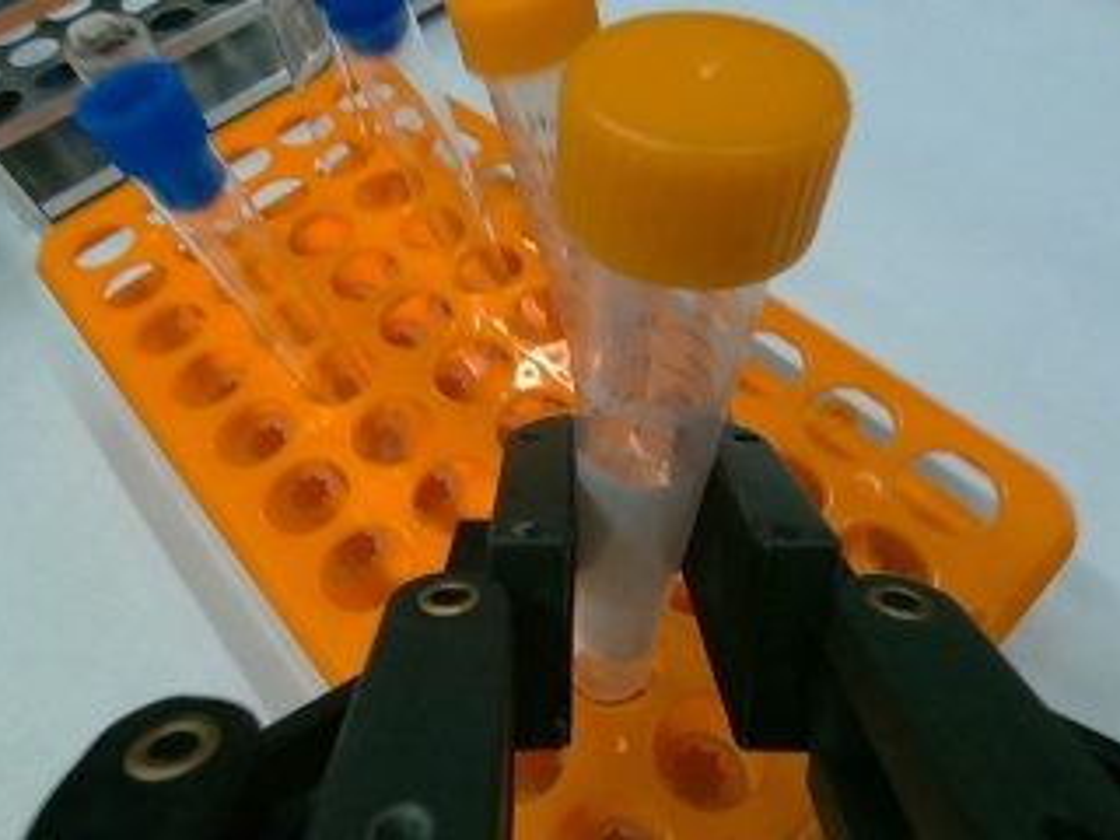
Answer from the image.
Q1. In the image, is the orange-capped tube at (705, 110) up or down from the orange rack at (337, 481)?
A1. up

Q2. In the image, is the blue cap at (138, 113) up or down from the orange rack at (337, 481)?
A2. up

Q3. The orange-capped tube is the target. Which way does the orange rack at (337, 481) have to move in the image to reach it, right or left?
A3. right

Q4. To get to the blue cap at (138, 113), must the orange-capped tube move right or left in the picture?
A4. left

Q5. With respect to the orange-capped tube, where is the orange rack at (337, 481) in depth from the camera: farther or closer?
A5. farther

